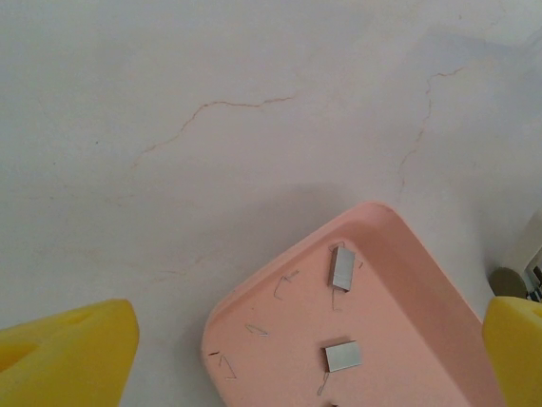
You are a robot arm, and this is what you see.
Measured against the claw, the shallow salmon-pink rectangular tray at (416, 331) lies right.
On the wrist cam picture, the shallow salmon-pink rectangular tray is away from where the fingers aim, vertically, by 4.5 inches down.
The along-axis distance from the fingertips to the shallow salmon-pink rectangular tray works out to 3.9 inches.
